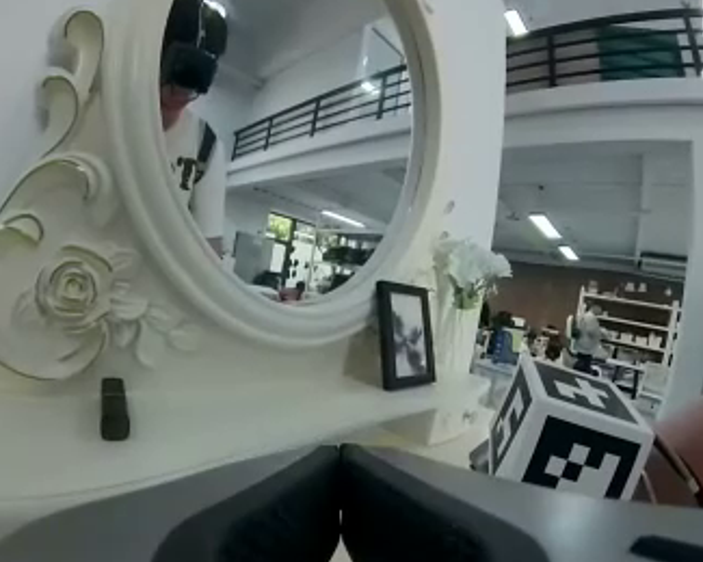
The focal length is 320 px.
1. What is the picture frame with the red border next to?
The picture frame's border is black, not red, and it stands next to the vase of white flowers.
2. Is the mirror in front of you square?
No, it's oval.
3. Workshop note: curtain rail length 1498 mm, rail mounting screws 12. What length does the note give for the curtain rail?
The note gives the curtain rail's length as 1498 mm.
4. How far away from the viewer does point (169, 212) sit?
approx. 26.9 cm
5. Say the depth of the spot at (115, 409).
approx. 20.4 cm
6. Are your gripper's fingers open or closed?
Closed
